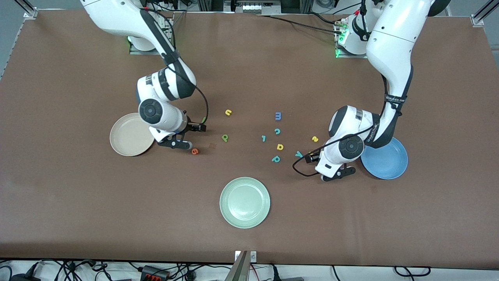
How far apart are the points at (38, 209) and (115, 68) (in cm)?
69.2
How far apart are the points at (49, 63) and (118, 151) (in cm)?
61.2
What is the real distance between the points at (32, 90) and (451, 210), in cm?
190.9
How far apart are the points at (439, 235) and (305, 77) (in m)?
0.853
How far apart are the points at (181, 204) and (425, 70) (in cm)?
129.0
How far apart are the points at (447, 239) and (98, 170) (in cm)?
143.4
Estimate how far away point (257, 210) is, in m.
1.017
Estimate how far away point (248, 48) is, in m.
1.262
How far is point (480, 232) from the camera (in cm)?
99.4
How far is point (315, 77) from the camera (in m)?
1.219
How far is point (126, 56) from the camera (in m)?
1.263
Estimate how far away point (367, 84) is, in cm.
120.4
